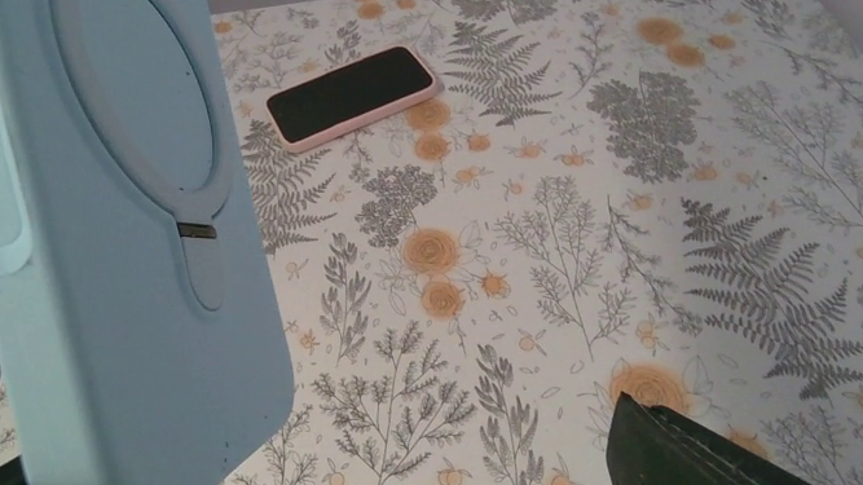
Suppose someone pokes the light-blue case at (131,307) so it slides left in the picture; does it go away from the centre or toward the centre of the frame? Answer: Away from the centre.
Would tapping the light-blue case at (131,307) from the right move it closer to the middle of the image? Answer: No.
